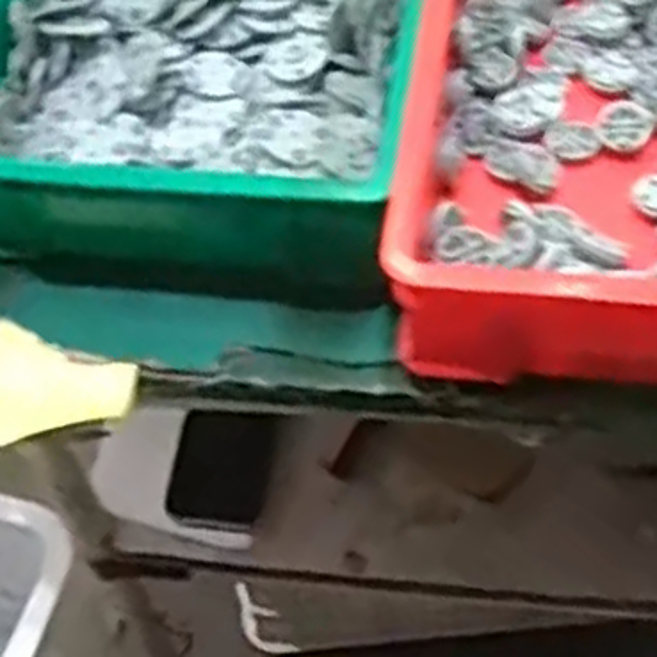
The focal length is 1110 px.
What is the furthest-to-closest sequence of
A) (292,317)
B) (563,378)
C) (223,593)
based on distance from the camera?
(223,593)
(292,317)
(563,378)

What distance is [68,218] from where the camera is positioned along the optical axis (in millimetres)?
639

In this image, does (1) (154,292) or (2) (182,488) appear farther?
(2) (182,488)

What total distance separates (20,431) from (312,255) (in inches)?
7.14

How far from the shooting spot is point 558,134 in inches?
27.06

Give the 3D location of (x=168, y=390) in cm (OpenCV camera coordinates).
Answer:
(-8.9, 3.4, 62.3)

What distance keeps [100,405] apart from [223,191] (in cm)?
13.0

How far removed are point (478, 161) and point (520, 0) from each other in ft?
0.50

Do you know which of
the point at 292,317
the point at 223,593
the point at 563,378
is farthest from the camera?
the point at 223,593

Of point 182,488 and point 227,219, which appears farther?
point 182,488

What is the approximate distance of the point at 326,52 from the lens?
27.95 inches

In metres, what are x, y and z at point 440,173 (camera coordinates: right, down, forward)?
(0.068, -0.094, 0.672)

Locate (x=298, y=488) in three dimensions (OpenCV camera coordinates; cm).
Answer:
(-2.4, 12.7, 89.4)

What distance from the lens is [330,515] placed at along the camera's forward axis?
2.877ft

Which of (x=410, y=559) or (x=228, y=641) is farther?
(x=228, y=641)

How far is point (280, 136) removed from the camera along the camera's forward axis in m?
0.65

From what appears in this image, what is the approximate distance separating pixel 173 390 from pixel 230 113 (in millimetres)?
187

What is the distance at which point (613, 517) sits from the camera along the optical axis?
0.88 m

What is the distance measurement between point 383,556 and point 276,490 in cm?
10.0

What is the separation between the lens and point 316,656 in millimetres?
1426

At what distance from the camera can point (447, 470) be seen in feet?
2.90

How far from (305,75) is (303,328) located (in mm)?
171

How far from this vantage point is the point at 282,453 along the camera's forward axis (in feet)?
2.97
